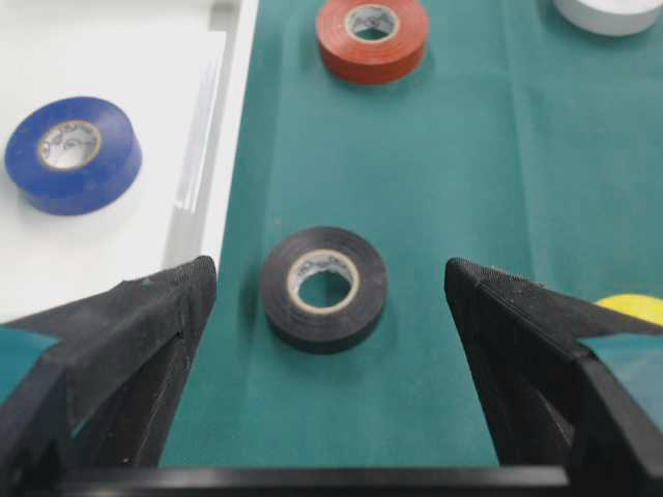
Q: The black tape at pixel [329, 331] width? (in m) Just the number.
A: 0.064
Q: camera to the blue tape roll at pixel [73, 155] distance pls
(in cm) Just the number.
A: 40.3
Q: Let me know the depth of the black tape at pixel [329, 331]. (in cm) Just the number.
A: 32.3
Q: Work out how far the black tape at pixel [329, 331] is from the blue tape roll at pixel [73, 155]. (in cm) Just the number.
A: 20.0
